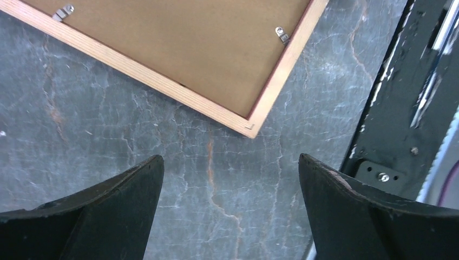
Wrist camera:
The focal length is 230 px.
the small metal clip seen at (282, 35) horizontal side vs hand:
right
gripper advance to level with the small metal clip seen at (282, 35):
159 millimeters
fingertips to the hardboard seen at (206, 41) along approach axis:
146 millimeters
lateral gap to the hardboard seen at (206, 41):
left: 25 millimeters
